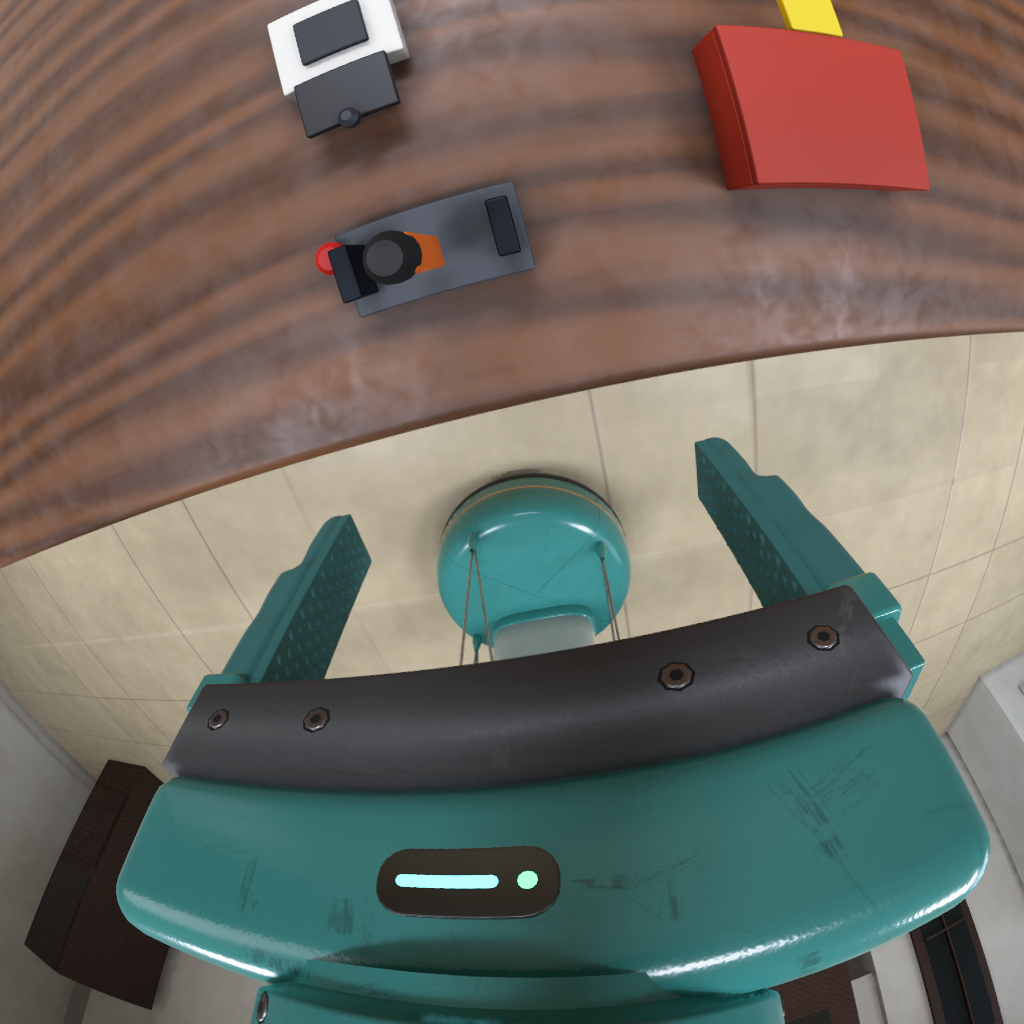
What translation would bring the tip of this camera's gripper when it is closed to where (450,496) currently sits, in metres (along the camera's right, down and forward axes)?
(-0.177, -0.041, 1.218)

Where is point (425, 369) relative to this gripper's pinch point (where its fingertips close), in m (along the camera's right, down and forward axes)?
(-0.076, -0.118, 0.245)

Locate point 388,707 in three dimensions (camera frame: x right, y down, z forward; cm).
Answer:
(-1.7, 2.7, 6.3)

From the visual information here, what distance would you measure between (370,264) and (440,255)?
98 millimetres

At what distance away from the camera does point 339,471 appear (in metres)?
1.335

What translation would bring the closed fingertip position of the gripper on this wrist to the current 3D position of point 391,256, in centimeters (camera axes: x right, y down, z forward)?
(-5.9, -11.7, 4.9)

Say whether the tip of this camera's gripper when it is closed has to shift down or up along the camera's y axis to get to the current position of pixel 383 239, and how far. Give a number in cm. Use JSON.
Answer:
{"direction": "up", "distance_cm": 12.4}

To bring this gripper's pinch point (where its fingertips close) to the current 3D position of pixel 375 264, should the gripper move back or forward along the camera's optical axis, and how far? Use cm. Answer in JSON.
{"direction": "forward", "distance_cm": 5.1}

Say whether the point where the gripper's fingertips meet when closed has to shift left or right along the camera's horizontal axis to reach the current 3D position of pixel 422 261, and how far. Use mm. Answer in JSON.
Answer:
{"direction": "left", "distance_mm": 50}

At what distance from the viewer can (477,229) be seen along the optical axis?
0.313 meters

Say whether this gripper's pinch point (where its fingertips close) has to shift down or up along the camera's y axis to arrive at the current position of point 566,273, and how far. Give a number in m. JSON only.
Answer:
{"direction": "up", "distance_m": 0.187}

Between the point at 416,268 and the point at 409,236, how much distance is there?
17 millimetres

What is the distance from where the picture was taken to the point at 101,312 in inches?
13.90

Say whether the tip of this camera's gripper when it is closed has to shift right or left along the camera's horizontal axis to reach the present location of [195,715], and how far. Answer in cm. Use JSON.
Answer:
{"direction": "left", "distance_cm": 5.8}

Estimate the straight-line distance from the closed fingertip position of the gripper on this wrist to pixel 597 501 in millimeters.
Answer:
1152

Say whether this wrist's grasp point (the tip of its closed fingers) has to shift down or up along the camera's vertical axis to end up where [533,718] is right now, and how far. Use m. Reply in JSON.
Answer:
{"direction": "down", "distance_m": 0.028}

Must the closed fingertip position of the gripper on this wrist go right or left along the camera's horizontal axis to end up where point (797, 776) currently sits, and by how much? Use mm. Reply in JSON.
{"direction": "right", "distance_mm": 26}

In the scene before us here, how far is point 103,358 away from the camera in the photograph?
37.8 centimetres

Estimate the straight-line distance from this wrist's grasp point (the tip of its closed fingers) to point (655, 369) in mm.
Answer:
295

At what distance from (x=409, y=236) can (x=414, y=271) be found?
0.060 feet
